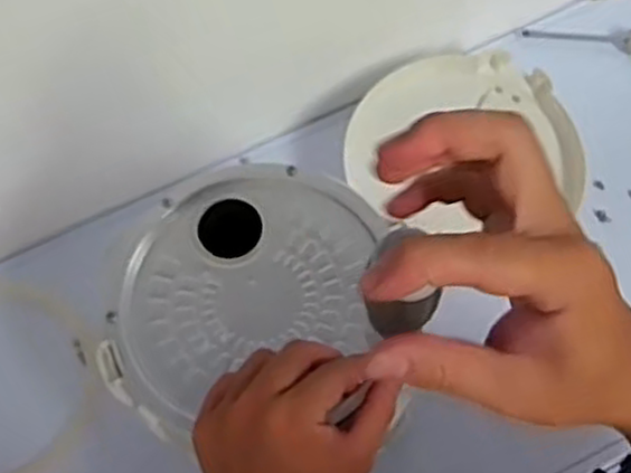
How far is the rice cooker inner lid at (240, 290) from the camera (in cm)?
52.4
